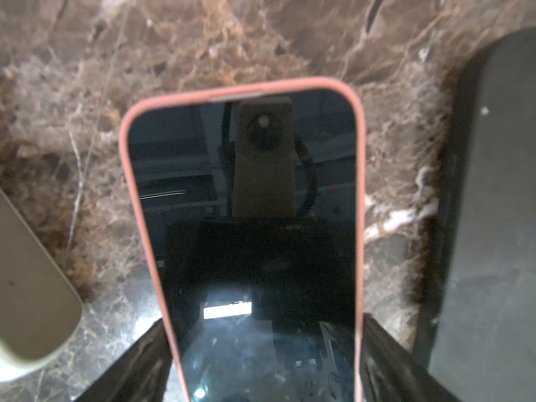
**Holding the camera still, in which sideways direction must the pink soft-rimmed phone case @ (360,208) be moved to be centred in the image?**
left

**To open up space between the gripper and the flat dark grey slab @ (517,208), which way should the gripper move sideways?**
left

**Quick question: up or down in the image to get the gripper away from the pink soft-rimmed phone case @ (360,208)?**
down

